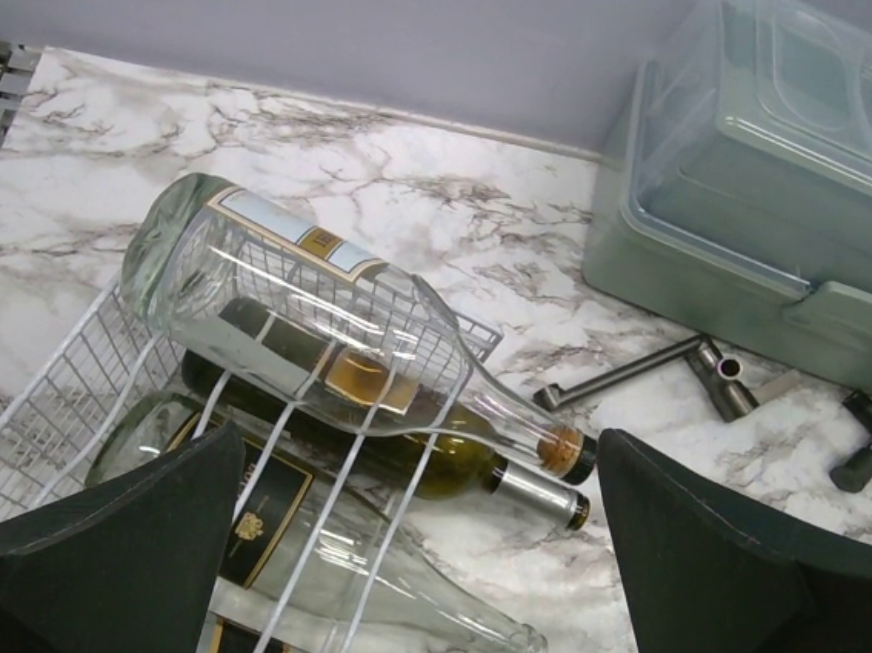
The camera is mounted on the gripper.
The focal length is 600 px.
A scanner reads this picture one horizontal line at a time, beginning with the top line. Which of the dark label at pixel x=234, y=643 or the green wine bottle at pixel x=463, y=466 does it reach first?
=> The green wine bottle
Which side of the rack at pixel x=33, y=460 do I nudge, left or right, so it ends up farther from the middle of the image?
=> Right
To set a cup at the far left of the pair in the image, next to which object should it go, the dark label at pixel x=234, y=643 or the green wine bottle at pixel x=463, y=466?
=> The dark label
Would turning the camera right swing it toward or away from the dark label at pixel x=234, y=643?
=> Away from
